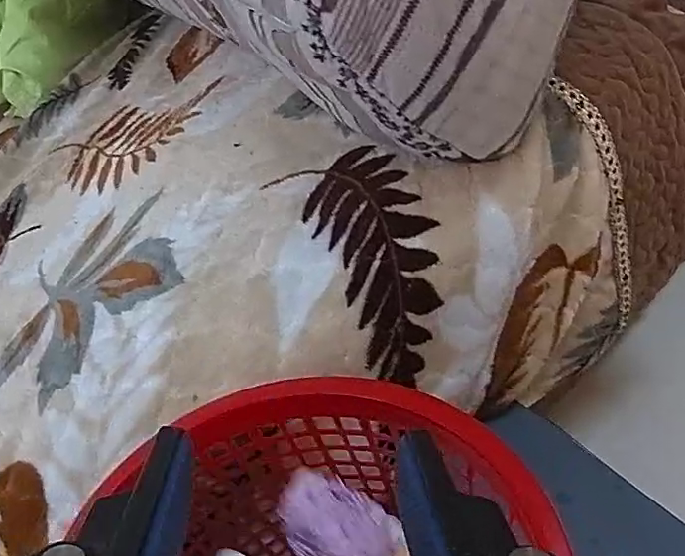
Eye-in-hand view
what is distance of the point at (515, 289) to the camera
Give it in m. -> Around 0.339 metres
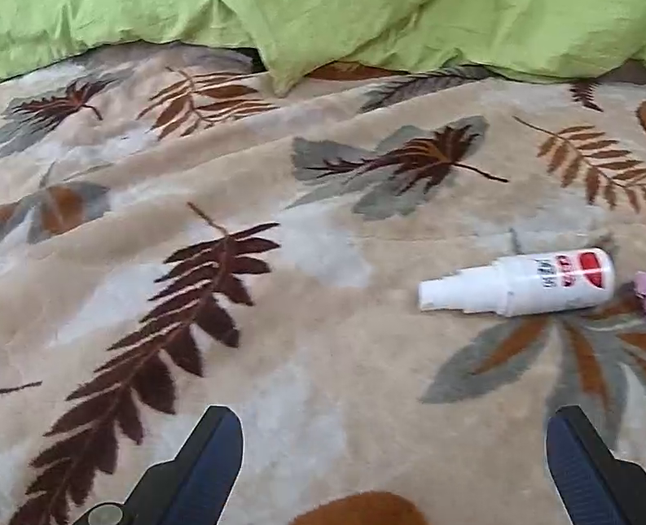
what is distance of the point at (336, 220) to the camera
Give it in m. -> Around 0.277 metres
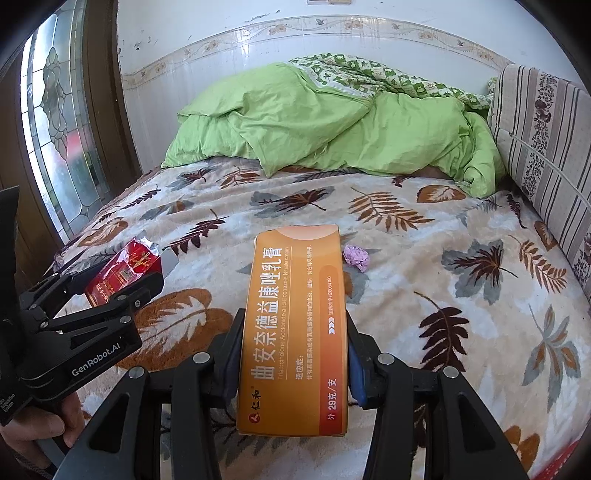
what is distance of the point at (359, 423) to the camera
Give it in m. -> Around 0.130 metres
